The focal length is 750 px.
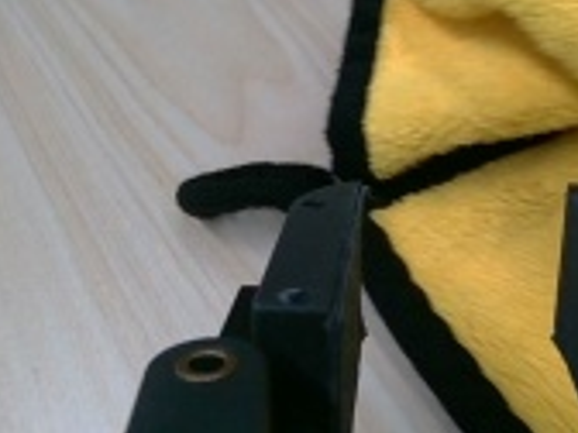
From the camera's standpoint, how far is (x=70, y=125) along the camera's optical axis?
21.7 centimetres

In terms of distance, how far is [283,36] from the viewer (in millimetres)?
215

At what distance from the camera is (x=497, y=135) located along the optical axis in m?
0.14

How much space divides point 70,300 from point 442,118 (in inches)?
3.85

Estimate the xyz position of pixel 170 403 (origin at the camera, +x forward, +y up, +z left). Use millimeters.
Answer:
(66, -16, 10)

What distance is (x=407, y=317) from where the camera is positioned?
151 mm

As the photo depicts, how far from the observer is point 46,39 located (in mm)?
241

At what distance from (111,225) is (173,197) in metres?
0.02

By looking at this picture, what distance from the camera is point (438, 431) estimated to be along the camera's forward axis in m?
0.14

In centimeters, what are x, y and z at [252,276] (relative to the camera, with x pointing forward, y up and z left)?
(17.3, -1.4, 0.7)

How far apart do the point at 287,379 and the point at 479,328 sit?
0.08 meters

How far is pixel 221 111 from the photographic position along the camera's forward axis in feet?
0.67

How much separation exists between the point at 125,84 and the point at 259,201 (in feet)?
0.22

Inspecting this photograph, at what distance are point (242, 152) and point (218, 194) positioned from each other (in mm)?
18

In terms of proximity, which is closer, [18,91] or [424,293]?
[424,293]

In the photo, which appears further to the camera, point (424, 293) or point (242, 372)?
point (424, 293)

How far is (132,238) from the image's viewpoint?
0.19 metres

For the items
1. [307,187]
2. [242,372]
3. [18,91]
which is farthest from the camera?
[18,91]

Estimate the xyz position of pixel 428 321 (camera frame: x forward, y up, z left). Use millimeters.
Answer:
(148, -21, -28)

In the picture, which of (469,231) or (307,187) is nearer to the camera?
(469,231)

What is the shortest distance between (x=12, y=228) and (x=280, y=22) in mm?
92

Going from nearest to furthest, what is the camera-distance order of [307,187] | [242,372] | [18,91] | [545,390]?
[242,372] < [545,390] < [307,187] < [18,91]

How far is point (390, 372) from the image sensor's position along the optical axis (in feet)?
0.50
